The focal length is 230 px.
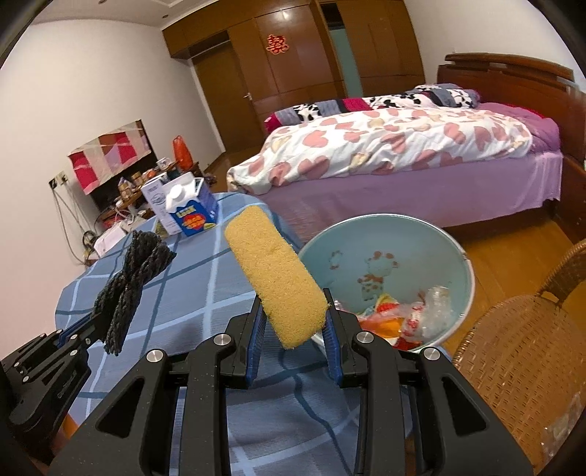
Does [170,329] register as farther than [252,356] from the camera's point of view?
Yes

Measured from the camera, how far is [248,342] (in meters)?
0.076

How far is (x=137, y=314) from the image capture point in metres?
0.280

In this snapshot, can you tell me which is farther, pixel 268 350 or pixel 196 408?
pixel 268 350

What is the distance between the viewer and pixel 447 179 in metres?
0.705

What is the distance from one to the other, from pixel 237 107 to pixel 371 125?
3328mm

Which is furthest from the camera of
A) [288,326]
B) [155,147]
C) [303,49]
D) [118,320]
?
[303,49]

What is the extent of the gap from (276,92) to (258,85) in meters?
0.289

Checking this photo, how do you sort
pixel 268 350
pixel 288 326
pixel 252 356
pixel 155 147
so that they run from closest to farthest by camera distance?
pixel 252 356 → pixel 288 326 → pixel 268 350 → pixel 155 147

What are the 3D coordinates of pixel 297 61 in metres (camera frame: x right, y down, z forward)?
(0.105, -2.482, 2.416)

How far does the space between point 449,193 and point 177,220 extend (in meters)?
0.939

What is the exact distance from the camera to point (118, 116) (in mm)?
1507

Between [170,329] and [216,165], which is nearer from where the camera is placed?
[170,329]

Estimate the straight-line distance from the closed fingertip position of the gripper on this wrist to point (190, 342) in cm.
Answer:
15.2

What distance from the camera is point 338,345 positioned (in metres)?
0.075

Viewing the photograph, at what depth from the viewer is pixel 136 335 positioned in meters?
0.243

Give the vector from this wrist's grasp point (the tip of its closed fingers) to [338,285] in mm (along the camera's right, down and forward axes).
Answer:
(80, 39, 237)

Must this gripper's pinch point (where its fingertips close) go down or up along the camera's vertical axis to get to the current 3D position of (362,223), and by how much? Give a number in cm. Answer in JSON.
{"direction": "up", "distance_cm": 6.1}

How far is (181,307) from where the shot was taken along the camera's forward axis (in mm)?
264

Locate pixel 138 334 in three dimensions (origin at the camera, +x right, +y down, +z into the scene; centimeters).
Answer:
(-21.1, 13.2, 24.4)

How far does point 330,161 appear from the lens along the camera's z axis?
2.434 feet

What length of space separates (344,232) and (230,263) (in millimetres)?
169

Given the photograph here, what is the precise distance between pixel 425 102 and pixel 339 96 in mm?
1858

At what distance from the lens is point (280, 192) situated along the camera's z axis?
2.743 ft

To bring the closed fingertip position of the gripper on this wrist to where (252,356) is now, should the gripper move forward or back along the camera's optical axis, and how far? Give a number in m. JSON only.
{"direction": "back", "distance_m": 0.058}

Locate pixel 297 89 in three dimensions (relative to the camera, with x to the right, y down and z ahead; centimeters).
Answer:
(10.8, -213.1, 270.0)

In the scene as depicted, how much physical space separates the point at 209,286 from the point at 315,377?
18.5cm
